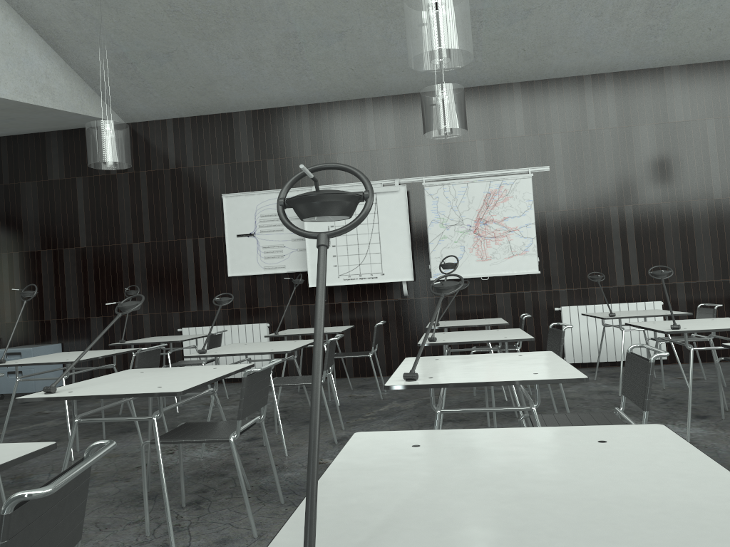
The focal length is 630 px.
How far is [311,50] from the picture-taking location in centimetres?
662

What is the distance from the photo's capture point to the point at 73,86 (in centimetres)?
678

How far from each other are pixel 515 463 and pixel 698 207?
664cm

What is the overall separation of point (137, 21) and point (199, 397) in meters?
3.80

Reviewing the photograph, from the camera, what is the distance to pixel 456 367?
8.54 ft

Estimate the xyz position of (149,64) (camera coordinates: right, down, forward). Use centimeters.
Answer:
(-231, -224, 677)

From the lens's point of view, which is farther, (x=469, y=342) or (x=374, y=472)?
(x=469, y=342)

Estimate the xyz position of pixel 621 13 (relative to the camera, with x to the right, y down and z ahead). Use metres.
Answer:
(2.52, -2.54, 6.19)

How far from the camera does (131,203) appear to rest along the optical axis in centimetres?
776

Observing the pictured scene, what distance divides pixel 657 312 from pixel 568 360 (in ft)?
5.02

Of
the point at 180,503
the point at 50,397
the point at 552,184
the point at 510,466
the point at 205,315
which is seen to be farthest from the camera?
the point at 205,315

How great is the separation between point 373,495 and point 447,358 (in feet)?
6.40

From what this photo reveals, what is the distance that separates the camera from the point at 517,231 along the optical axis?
22.9 ft

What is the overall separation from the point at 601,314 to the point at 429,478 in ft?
16.6

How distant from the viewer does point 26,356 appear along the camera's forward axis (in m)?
7.28

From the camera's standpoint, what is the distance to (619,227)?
6937 mm

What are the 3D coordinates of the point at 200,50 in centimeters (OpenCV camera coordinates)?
(-171, -232, 658)

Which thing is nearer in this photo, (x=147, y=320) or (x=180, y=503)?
(x=180, y=503)

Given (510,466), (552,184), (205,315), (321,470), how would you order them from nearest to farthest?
(510,466)
(321,470)
(552,184)
(205,315)

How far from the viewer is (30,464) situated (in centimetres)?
413

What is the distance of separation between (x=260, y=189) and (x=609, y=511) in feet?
22.8

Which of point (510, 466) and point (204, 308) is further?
point (204, 308)

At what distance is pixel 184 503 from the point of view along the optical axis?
3082mm
